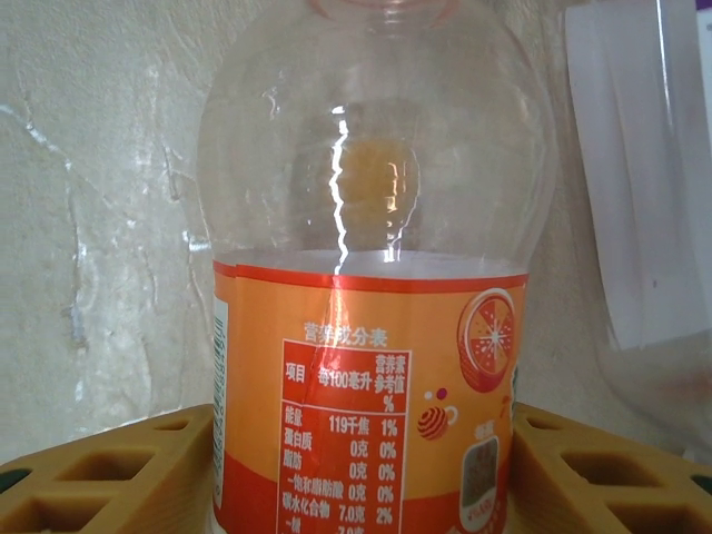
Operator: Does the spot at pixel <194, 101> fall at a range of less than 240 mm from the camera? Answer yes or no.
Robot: Yes
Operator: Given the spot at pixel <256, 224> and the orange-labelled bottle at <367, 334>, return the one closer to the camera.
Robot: orange-labelled bottle at <367, 334>
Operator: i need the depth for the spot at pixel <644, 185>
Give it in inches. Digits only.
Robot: 4.7
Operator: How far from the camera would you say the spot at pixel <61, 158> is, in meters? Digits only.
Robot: 0.110
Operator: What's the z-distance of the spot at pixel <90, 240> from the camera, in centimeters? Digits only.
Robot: 11.2
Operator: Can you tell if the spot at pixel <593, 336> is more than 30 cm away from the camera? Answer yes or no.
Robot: No
